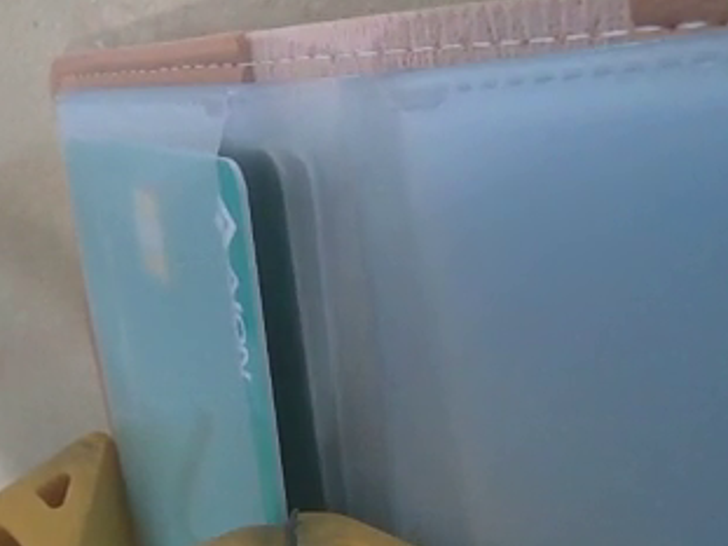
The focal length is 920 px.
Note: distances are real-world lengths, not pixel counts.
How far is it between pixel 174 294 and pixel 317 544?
1.54 inches

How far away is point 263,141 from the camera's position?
9.7 cm

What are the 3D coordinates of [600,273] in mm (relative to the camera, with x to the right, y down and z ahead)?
(19, 0, 75)

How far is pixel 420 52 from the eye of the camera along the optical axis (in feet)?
0.278

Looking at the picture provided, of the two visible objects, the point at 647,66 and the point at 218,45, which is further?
the point at 218,45

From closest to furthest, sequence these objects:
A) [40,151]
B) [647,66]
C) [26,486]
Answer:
[647,66] → [26,486] → [40,151]

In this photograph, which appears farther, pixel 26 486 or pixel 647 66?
pixel 26 486

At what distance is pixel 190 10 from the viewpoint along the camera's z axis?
0.373 feet

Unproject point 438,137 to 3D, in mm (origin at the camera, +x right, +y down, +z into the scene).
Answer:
(6, -12, 81)

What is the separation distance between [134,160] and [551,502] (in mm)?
63

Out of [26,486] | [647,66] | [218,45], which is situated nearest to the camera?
[647,66]

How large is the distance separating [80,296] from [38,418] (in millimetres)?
42

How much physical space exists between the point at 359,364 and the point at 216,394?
0.070ft

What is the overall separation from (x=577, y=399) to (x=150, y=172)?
0.187ft

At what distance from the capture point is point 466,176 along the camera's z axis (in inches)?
3.17

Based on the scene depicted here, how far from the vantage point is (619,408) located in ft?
0.253

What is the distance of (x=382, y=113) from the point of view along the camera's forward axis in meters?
0.085

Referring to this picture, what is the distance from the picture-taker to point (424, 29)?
3.42 inches

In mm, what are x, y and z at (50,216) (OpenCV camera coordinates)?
(-55, -10, 158)

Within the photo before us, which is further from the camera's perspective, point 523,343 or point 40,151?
point 40,151

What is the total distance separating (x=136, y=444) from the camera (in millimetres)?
133

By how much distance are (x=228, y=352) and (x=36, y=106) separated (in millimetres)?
73

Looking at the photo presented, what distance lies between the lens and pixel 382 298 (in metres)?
0.091
